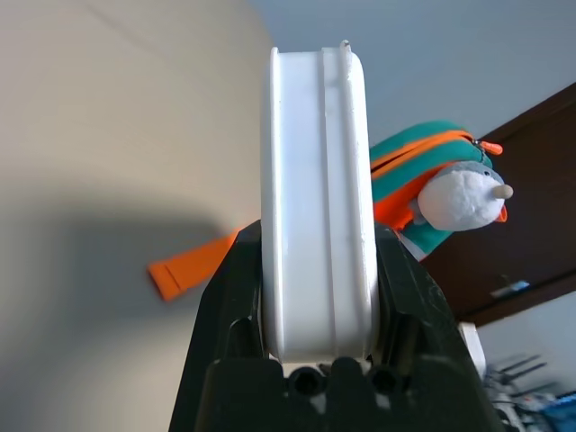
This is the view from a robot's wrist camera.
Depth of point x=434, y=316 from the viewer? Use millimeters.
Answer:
Maybe 73 mm.
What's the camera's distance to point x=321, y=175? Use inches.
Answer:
3.6 in.
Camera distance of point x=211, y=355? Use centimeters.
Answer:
About 6.8 cm from the camera.
